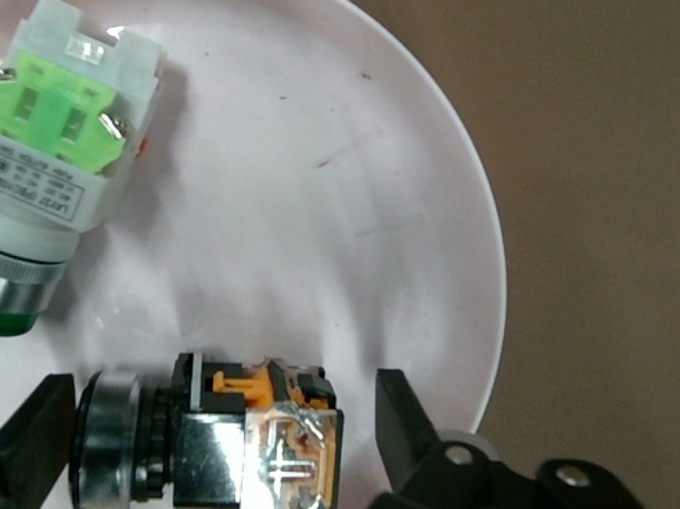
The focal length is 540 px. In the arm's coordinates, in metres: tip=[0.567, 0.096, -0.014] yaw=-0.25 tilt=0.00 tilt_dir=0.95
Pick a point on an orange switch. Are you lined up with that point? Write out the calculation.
Orange switch: pixel (218, 441)
Going straight down, the gripper lands at: (228, 385)
Gap right in the image ≈ 0.000 m
Gap up in the image ≈ 0.000 m
Image right, in the arm's axes = (cos(yaw), sin(yaw)) = (cos(-0.25), sin(-0.25)) = (0.969, -0.247)
Image up, in the arm's axes = (-sin(yaw), cos(yaw)) = (0.247, 0.969)
Move = gap right × image right + gap up × image up = 0.000 × (0.969, -0.247) + 0.000 × (0.247, 0.969) = (0.000, 0.000) m
New position = tip + move = (0.567, 0.096) + (0.000, 0.000) = (0.567, 0.096) m
Distance to move = √(0.000² + 0.000²) = 0.000 m
Lined up (within 0.02 m)? 0.000 < 0.02, so yes
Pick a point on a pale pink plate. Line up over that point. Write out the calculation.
Pale pink plate: pixel (341, 163)
Going straight down, the gripper lands at: (228, 385)
Gap right in the image ≈ 0.034 m
Gap up in the image ≈ 0.068 m
Image right, in the arm's axes = (cos(yaw), sin(yaw)) = (cos(-0.25), sin(-0.25)) = (0.969, -0.247)
Image up, in the arm's axes = (-sin(yaw), cos(yaw)) = (0.247, 0.969)
Move = gap right × image right + gap up × image up = 0.034 × (0.969, -0.247) + 0.068 × (0.247, 0.969) = (0.050, 0.057) m
New position = tip + move = (0.567, 0.096) + (0.050, 0.057) = (0.617, 0.153) m
Distance to move = √(0.050² + 0.057²) = 0.076 m
Lined up before moving (within 0.02 m)? 0.076 ≥ 0.02, so no
